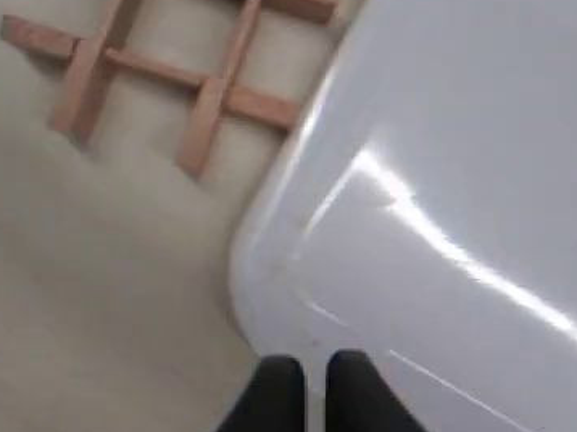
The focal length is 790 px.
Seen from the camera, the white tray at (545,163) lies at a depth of 23.1 centimeters.
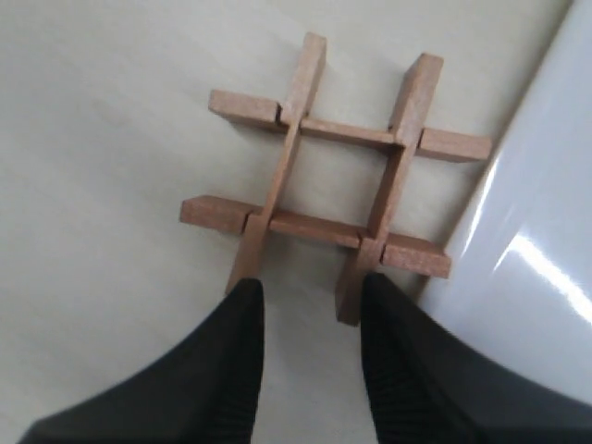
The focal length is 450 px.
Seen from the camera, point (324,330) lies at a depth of 15.1 centimeters.
